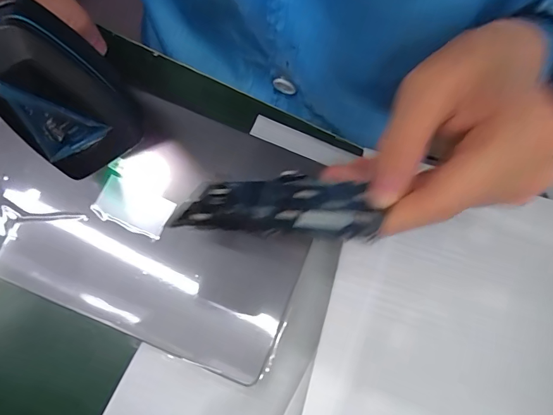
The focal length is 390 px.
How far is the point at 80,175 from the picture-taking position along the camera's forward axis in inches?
9.52

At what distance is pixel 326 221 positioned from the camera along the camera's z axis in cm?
18.6

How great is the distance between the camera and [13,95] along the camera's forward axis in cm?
19.2

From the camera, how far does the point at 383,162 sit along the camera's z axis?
18.3 cm

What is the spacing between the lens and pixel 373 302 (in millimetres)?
247

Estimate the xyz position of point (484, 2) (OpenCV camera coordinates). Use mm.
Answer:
(130, -128, 243)

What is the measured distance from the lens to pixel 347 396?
0.232 m

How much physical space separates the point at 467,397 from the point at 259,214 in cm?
17.8

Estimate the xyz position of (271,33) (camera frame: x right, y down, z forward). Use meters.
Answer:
(-0.003, -0.115, 0.258)

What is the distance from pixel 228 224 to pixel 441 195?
0.354 ft

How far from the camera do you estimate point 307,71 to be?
0.902 feet

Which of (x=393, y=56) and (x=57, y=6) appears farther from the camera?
(x=393, y=56)

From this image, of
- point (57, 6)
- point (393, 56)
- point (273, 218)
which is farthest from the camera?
point (393, 56)

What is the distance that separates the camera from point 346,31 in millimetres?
254

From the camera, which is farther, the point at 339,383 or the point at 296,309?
the point at 296,309

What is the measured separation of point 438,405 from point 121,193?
0.840ft

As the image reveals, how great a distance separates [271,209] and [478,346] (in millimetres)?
170

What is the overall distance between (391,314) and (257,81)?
0.219 m

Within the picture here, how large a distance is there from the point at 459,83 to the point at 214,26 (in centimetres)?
21.7

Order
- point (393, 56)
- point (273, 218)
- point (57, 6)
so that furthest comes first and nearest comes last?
point (393, 56) → point (57, 6) → point (273, 218)

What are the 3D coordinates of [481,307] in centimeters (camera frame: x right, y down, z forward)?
(13.7, 6.7, 26.0)

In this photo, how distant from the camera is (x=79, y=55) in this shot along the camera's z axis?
0.220m

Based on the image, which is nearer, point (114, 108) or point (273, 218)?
point (273, 218)
